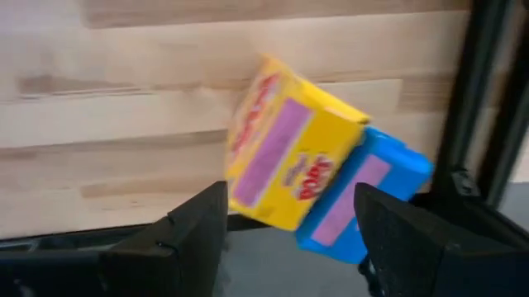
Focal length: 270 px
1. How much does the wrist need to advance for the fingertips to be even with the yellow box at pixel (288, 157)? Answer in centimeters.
Approximately 2.6 cm.
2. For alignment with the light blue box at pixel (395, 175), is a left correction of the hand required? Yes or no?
No.
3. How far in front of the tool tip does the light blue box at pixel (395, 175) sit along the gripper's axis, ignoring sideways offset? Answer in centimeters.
Roughly 2.5 cm.
